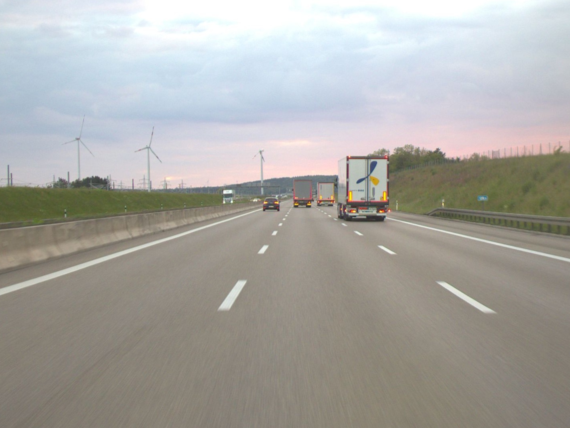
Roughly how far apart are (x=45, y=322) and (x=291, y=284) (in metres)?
7.49

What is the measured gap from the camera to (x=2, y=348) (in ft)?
45.0

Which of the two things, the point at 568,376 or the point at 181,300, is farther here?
the point at 181,300

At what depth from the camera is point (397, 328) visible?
1594 cm

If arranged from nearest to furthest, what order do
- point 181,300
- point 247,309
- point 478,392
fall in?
point 478,392 → point 247,309 → point 181,300

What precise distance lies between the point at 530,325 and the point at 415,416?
7.18 meters

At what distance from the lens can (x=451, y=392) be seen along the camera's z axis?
10.6 meters

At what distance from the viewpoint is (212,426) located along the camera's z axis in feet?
29.8

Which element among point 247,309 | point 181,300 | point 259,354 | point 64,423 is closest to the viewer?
point 64,423

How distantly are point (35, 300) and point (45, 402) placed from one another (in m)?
9.95

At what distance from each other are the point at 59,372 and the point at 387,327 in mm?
5152

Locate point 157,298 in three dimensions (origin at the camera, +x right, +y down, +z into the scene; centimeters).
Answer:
(-185, 122, 2000)

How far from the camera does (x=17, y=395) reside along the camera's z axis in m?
10.5

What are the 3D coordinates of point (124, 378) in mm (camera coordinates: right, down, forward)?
(-1337, 1357, 11477)

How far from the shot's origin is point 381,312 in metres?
18.1

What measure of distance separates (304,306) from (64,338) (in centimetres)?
499

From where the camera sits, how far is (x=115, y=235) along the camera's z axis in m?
41.4

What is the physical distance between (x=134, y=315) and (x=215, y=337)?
9.53ft

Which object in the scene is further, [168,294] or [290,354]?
[168,294]

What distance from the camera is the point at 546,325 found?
16.3m

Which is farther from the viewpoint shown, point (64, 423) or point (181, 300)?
point (181, 300)

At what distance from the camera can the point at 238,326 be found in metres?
15.9

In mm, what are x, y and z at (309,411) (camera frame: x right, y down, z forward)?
(175, 1382, 9696)
